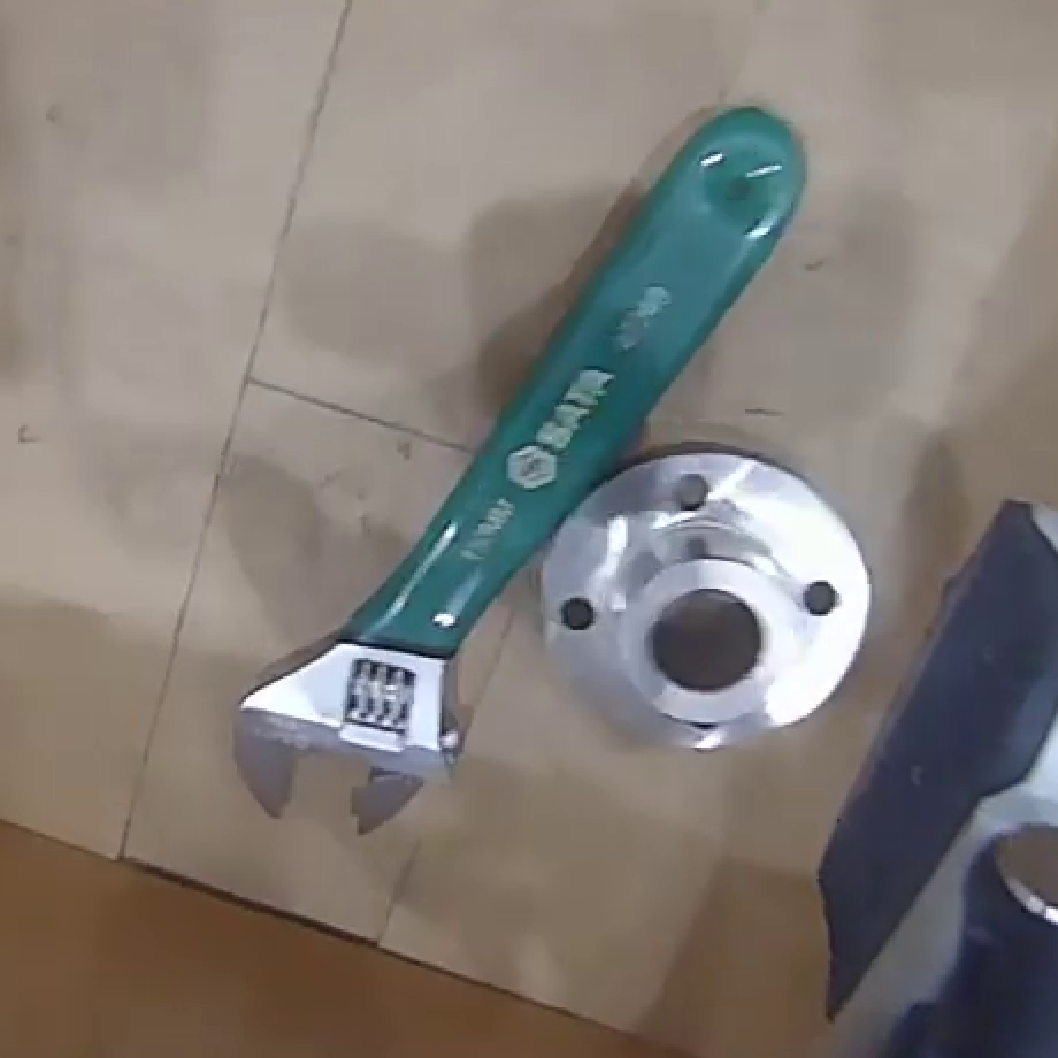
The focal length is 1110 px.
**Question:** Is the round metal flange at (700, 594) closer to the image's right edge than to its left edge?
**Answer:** yes

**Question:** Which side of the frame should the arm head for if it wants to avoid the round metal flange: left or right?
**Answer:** left

